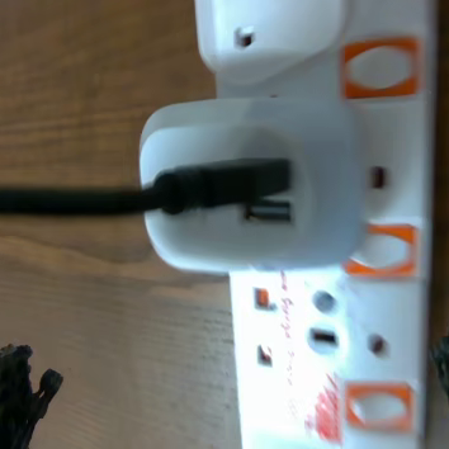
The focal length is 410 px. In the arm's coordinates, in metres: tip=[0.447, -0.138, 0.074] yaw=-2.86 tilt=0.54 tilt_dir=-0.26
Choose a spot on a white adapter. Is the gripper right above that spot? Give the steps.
White adapter: pixel (225, 239)
Going straight down, the gripper lands at: (289, 298)
Error right in the image ≈ -0.008 m
Error up in the image ≈ 0.026 m
Image right, in the arm's axes = (cos(yaw), sin(yaw)) = (cos(-2.86), sin(-2.86)) = (-0.961, -0.278)
Image up, in the arm's axes = (-sin(yaw), cos(yaw)) = (0.278, -0.961)
Move = error right × image right + error up × image up = -0.008 × (-0.961, -0.278) + 0.026 × (0.278, -0.961) = (0.015, -0.023) m
Target = tip + move = (0.447, -0.138) + (0.015, -0.023) = (0.462, -0.161) m
Length of the move = √(0.015² + (-0.023)²) = 0.027 m
Lined up (within 0.02 m)? 0.027 ≥ 0.02, so no
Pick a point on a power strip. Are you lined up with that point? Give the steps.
Power strip: pixel (334, 47)
Going straight down, the gripper lands at: (289, 298)
Error right in the image ≈ 0.012 m
Error up in the image ≈ 0.079 m
Image right, in the arm's axes = (cos(yaw), sin(yaw)) = (cos(-2.86), sin(-2.86)) = (-0.961, -0.278)
Image up, in the arm's axes = (-sin(yaw), cos(yaw)) = (0.278, -0.961)
Move = error right × image right + error up × image up = 0.012 × (-0.961, -0.278) + 0.079 × (0.278, -0.961) = (0.010, -0.079) m
Target = tip + move = (0.447, -0.138) + (0.010, -0.079) = (0.457, -0.217) m
Length of the move = √(0.010² + (-0.079)²) = 0.080 m
Lined up (within 0.02 m)? 0.080 ≥ 0.02, so no
